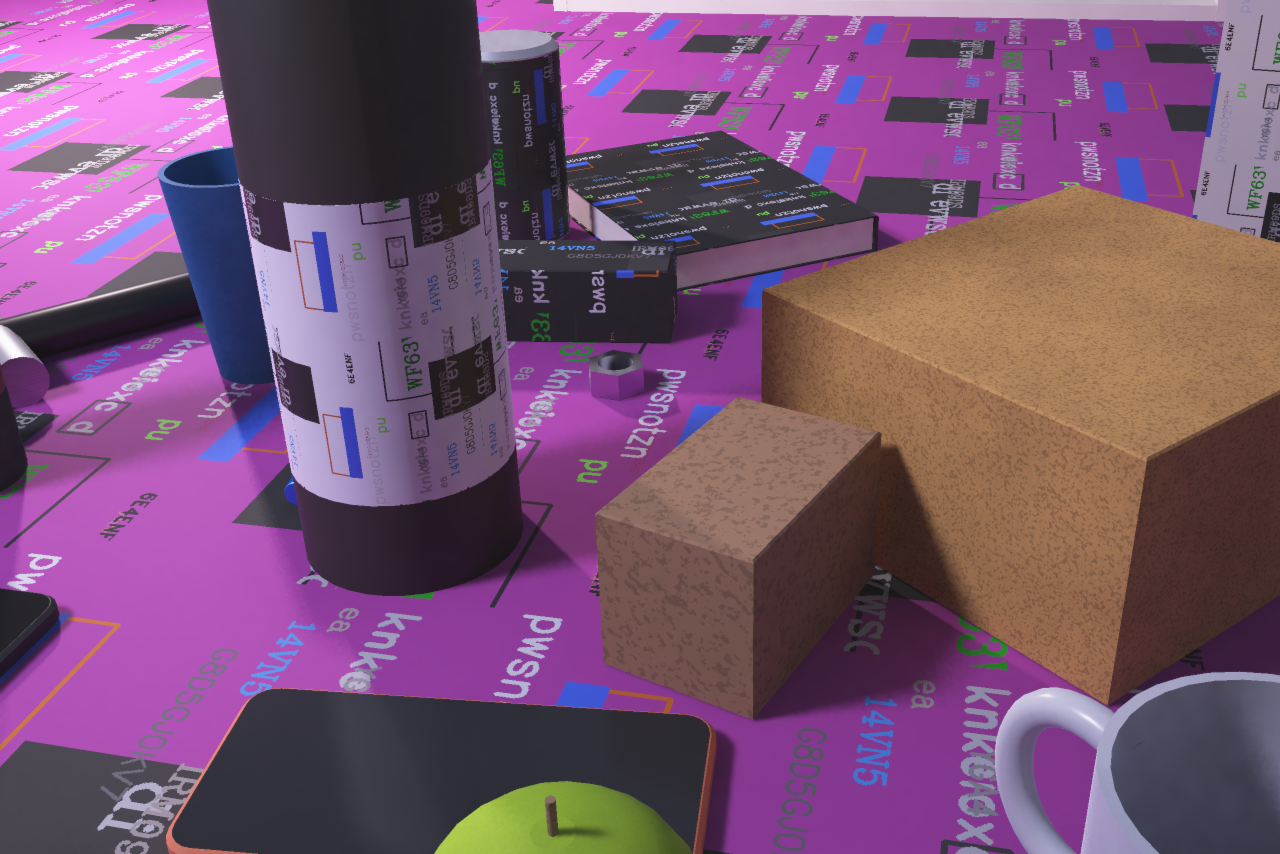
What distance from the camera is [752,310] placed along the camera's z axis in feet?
2.44

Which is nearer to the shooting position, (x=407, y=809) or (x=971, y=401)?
(x=407, y=809)

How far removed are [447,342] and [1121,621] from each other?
0.24 meters

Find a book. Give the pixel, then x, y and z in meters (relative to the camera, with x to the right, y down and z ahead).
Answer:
(715,207), at (0.046, -0.133, 0.828)

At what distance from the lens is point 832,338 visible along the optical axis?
505 millimetres

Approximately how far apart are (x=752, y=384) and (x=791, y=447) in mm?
187

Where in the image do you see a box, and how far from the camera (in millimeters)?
(738, 552), 423 millimeters

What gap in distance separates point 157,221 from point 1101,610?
695 millimetres

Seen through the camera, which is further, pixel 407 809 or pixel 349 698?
pixel 349 698

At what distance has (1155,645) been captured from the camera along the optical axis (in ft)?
1.49

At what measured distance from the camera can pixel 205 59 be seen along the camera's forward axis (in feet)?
4.36

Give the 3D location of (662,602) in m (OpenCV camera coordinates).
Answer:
(0.007, 0.058, 0.448)

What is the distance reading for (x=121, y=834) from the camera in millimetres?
413

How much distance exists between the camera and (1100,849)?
11.70 inches

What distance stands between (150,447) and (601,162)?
396 mm

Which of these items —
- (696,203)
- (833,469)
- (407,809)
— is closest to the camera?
(407,809)

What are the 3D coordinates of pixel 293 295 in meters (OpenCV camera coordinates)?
(-0.119, -0.045, 0.467)

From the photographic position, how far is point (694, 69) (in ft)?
4.02

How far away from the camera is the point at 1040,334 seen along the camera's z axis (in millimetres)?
484
